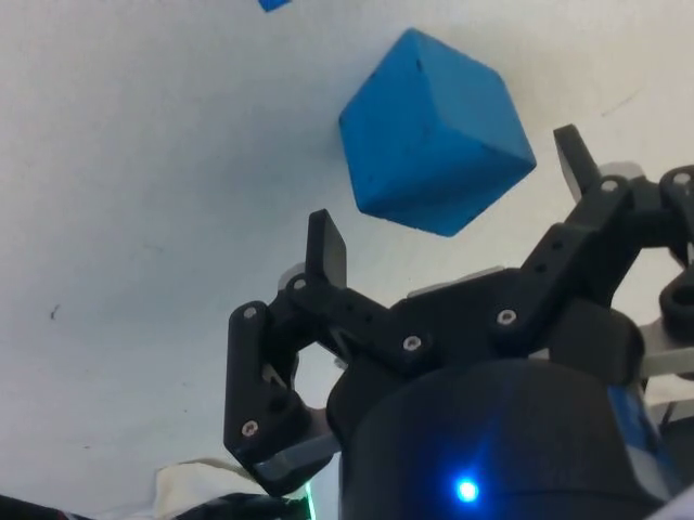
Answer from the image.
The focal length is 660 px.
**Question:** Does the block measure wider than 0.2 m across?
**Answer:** No

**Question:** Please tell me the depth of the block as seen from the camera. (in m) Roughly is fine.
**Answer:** 0.21

